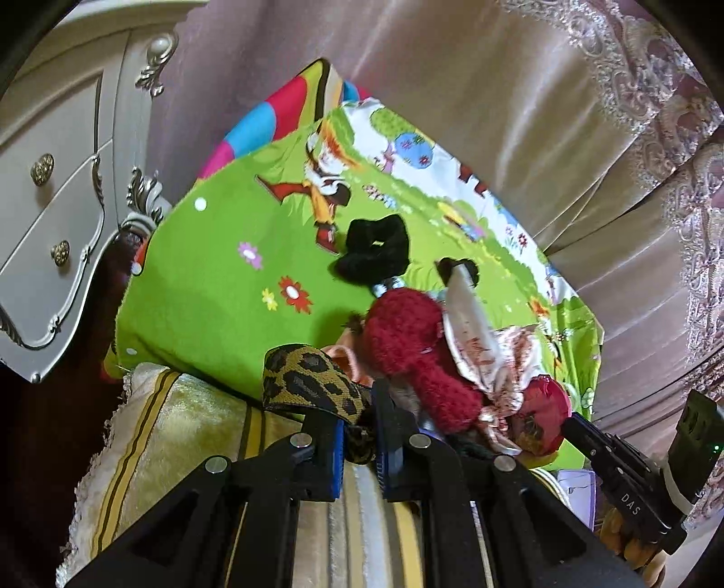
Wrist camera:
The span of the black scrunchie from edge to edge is 0.068 metres.
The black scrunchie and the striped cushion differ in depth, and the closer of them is the striped cushion.
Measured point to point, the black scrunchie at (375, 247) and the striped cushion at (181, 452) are 0.230 metres apart.
